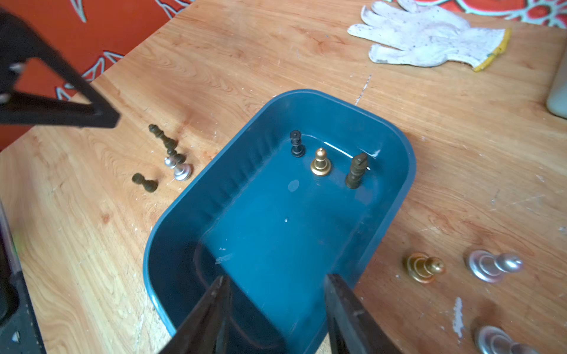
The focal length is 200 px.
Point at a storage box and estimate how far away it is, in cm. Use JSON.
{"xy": [276, 214], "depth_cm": 23.9}
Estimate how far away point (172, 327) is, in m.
0.147
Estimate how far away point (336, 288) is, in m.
0.082
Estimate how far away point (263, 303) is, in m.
0.201
